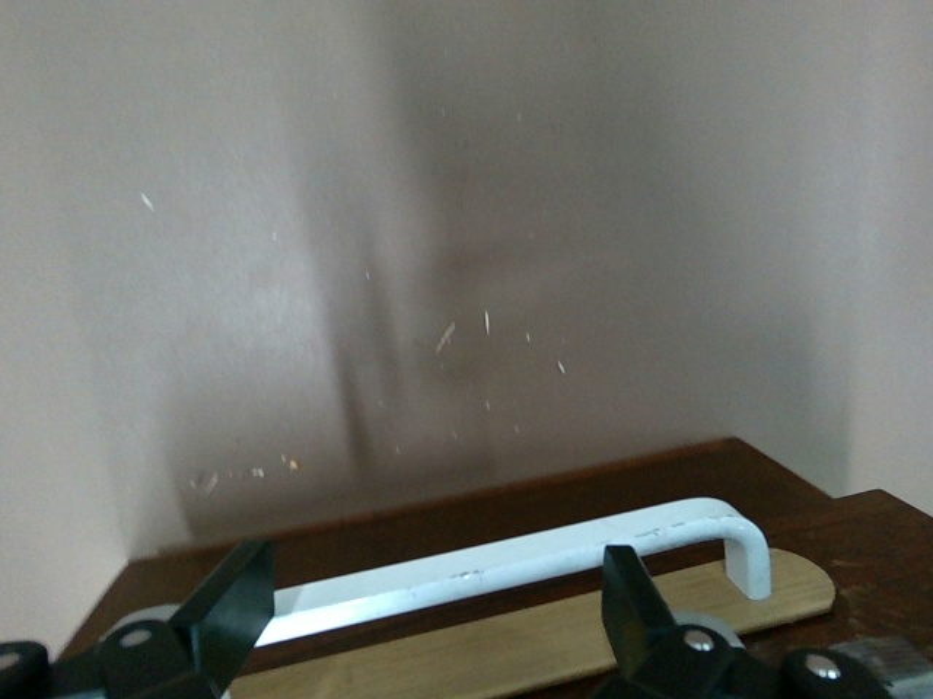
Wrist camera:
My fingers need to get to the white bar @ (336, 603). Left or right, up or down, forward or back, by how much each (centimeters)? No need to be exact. 3 cm left, 2 cm down, 2 cm forward
